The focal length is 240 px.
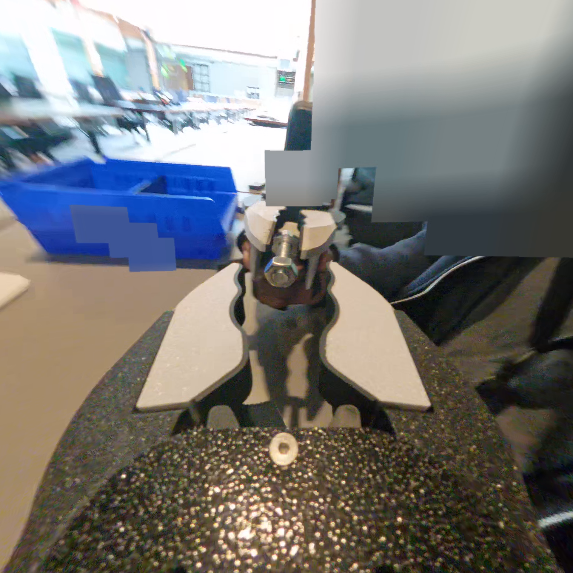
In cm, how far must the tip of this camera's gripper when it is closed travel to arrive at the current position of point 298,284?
11.0

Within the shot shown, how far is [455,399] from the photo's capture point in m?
0.062

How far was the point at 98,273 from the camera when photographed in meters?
0.344

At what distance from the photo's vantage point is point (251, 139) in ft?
5.342

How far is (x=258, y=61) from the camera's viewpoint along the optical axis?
15.741 feet

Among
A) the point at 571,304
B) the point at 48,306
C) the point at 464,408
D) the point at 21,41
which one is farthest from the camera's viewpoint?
the point at 21,41

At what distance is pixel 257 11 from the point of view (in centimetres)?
439.8

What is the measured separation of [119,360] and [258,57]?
6570 millimetres

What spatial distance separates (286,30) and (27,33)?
4.271m

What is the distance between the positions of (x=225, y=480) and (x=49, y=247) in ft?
1.585

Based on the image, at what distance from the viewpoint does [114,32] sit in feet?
14.361

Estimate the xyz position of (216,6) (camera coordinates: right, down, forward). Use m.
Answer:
(-1.249, -5.024, 4.308)

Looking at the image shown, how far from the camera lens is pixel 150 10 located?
14.126 feet

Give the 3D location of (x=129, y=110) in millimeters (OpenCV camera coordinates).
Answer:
(-2136, -2392, 3268)

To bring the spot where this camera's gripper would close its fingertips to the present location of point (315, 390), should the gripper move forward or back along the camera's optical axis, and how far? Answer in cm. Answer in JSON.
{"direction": "forward", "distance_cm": 8.7}

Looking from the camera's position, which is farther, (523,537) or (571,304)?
(571,304)

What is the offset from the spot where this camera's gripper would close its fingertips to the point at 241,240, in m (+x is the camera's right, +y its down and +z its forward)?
(-0.039, -0.029, 0.070)

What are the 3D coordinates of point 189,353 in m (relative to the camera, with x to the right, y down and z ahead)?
(-0.030, 0.020, 0.074)

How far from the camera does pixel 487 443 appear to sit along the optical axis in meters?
0.054

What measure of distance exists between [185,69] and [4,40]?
8.570ft

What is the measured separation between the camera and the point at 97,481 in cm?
4.7

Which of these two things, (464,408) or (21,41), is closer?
(464,408)

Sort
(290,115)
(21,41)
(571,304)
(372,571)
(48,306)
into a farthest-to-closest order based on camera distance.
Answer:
1. (21,41)
2. (48,306)
3. (290,115)
4. (571,304)
5. (372,571)

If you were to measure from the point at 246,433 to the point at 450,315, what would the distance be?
28.4cm

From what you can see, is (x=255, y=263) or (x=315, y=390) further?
(x=315, y=390)

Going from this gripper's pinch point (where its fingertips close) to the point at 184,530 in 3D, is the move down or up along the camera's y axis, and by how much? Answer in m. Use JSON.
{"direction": "down", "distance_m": 0.051}

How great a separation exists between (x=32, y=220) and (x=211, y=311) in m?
0.417
